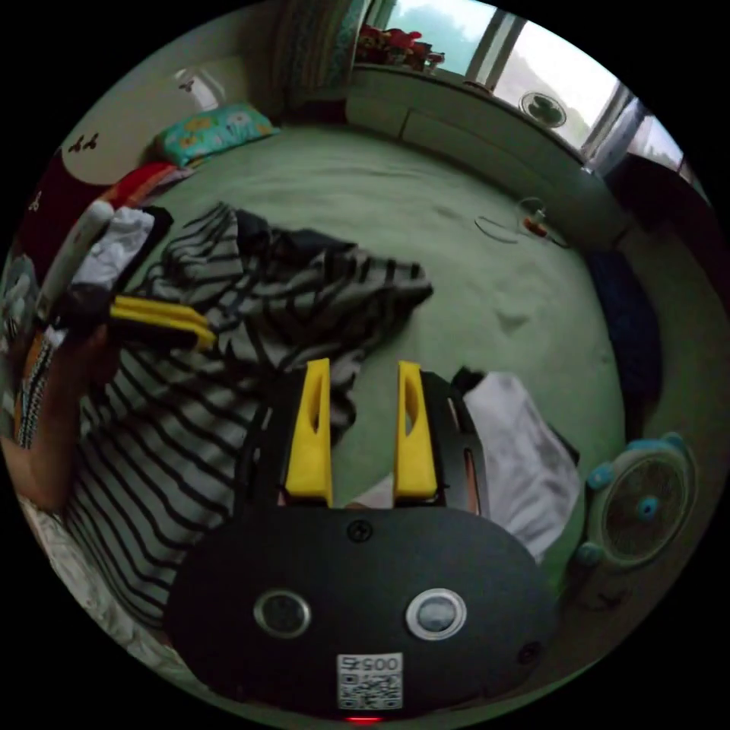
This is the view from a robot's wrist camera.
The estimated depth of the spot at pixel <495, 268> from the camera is 0.462 metres.
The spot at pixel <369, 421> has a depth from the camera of 0.277 metres.
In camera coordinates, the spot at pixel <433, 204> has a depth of 0.532 metres.
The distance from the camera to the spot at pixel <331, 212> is 0.424 metres.
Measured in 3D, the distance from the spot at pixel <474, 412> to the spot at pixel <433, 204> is 0.648 metres.
